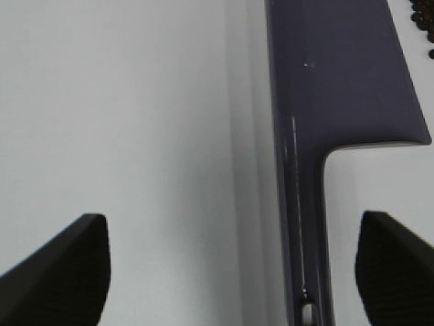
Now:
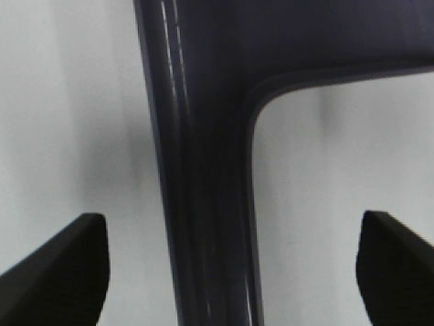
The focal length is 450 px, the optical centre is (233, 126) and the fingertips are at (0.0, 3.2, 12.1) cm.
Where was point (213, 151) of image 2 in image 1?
[303, 179]
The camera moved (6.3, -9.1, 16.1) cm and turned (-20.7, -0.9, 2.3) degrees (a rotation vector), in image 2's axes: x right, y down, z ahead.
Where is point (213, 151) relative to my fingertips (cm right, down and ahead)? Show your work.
In image 1: (303, 179)
Lens distortion: small
Without the rotation = (303, 179) rotated by (20.7, 0.9, -2.3) degrees = (311, 11)
Shift in y = 11 - 151 = -140 px
Pixels from centre = 11 - 126 = -115 px
Depth = (focal length × move down - pixels from centre × move ahead) / shift = (450 × (-9.1) - (-115) × 16.1) / (-140) = (-4095 - (-1851.5)) / (-140) = -2243.5 / (-140) = 16.0 cm
Right of the camera = (x - centre x) × depth / focal length = (213 - 233) × 16.0 / 450 = -0.7 cm
Down from the camera = (y - centre y) × depth / focal length = (151 - 126) × 16.0 / 450 = 0.9 cm
From the fingertips = (right, down, depth) - fingertips = (-0.7, 0.9, 16.0) - (0.0, 3.2, 12.1) = (-0.7, -2.3, 3.9) cm
Between the fingers? no
